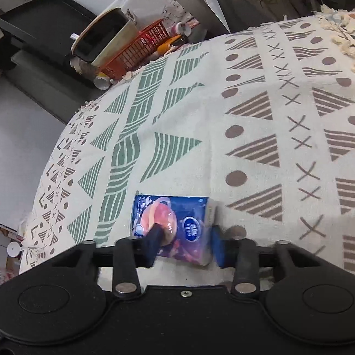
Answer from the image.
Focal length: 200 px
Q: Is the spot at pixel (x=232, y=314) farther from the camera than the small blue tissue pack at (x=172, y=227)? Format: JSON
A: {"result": false}
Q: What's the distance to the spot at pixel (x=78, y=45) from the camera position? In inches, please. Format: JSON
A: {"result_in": 13.7}
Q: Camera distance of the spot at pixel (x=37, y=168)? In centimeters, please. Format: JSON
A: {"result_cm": 118.6}
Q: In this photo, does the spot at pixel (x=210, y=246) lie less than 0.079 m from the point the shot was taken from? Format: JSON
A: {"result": false}
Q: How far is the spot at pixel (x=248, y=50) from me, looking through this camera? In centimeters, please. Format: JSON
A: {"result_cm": 21.6}
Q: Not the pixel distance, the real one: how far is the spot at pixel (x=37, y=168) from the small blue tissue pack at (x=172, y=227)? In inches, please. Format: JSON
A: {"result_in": 56.8}
